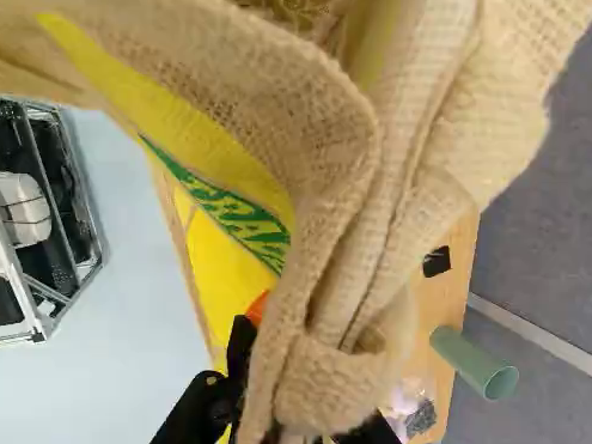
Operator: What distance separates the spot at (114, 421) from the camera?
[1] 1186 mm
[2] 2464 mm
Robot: 1
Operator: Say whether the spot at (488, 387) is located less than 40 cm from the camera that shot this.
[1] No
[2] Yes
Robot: 1
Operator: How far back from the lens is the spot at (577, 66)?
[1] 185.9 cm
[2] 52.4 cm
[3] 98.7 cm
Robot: 2
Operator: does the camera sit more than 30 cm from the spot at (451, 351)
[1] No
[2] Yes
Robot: 2
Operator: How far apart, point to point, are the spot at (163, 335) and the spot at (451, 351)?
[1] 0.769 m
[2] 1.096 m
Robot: 2
